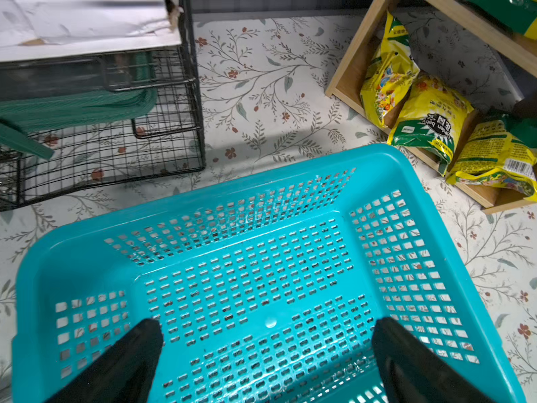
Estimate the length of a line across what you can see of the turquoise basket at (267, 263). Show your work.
Real span ~ 36.8 cm
Edge pixels: (17, 276), (467, 273)
Span in pixels = sqrt((467 - 17)**2 + (276 - 273)**2) = 450 px
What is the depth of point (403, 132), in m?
0.329
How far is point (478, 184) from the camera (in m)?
0.333
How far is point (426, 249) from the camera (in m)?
0.228
